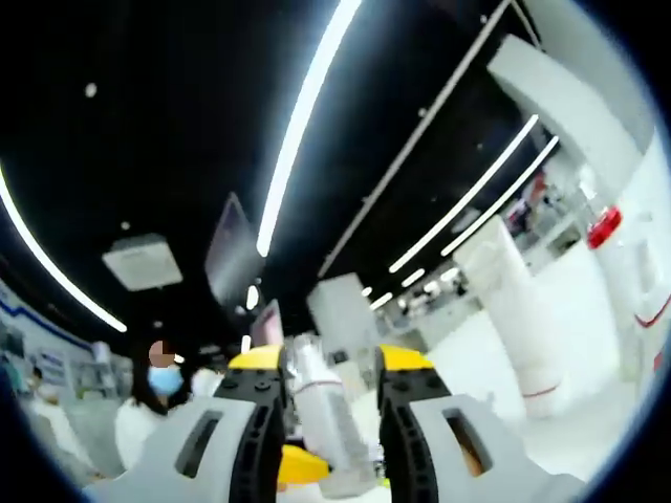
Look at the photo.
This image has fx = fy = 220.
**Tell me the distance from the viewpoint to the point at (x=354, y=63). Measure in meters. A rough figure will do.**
1.6

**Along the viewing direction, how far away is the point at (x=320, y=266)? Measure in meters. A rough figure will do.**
4.5

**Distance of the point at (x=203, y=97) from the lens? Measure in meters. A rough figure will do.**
1.4

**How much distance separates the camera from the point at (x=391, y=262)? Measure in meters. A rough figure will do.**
5.1

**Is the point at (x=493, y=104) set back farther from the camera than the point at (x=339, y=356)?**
no

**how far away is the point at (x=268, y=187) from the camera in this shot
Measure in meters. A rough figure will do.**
2.5

